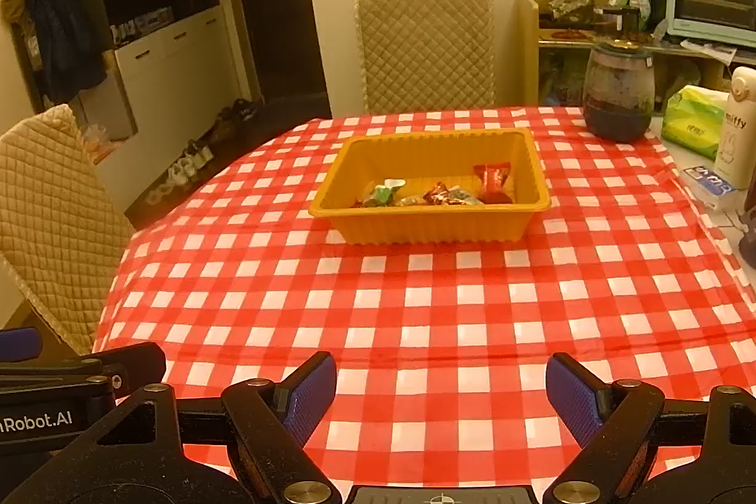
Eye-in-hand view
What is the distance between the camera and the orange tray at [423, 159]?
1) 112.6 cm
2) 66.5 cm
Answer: 2)
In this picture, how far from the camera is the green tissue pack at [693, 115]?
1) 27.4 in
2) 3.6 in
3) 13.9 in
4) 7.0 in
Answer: 1)
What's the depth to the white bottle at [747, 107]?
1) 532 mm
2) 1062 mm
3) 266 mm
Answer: 1)
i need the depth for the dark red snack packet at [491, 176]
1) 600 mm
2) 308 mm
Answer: 1)
